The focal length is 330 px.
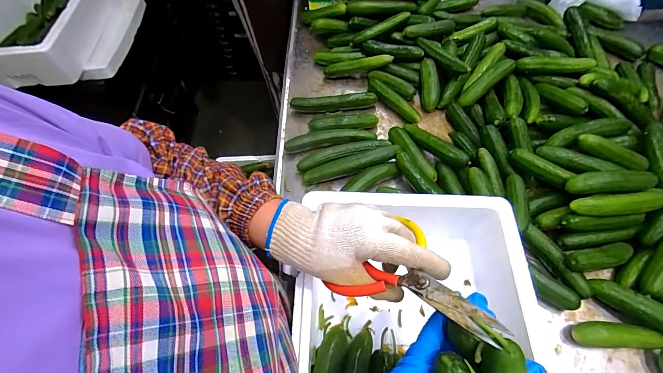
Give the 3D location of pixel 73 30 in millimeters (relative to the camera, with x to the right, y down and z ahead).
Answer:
(-919, -554, 1136)

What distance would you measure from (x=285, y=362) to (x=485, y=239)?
316mm

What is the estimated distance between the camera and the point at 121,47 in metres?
1.172

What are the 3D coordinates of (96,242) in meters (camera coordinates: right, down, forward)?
(-0.134, 0.032, 0.183)

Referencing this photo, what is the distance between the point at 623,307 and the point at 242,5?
1.131 meters

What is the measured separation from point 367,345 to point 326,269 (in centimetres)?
15.4

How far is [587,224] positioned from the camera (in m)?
0.473

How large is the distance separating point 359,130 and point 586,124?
37.0 cm

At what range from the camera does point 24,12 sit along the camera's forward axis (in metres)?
1.085

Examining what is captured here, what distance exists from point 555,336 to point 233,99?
1910 mm

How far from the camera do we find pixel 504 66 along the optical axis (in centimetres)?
61.3

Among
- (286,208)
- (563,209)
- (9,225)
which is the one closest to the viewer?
(9,225)

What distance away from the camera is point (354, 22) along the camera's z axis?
718 mm

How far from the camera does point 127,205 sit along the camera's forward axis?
0.676ft

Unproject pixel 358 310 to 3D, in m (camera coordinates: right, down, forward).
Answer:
(0.038, 0.175, 0.462)

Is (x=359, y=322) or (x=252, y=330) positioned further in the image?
(x=359, y=322)

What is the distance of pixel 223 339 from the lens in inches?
8.45

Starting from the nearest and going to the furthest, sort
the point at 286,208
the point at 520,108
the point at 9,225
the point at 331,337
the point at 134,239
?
the point at 9,225 → the point at 134,239 → the point at 286,208 → the point at 331,337 → the point at 520,108

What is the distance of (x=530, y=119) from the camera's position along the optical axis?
57.2 cm

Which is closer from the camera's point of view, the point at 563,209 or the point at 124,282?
the point at 124,282

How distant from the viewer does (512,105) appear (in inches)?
22.77

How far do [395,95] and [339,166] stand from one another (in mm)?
203
